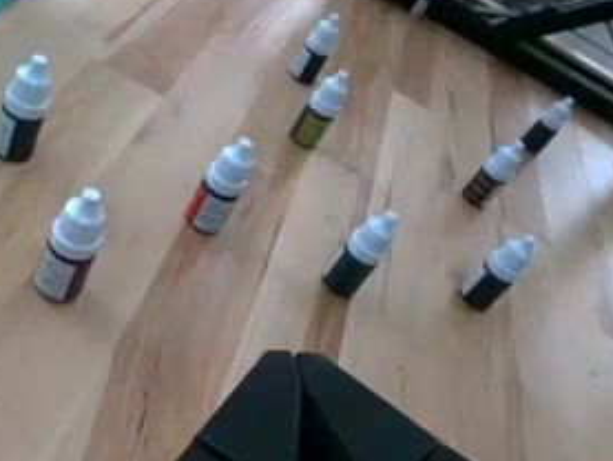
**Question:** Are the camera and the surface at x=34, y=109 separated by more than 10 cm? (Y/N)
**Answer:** Y

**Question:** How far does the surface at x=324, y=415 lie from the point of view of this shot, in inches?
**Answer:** 3.2 in

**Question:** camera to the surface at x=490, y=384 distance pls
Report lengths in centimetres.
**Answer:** 35.4 cm

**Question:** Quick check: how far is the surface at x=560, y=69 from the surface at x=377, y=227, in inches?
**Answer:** 18.9 in

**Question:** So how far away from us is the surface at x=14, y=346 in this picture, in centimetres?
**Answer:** 23.7 cm

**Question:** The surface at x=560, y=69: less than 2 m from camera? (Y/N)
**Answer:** Y

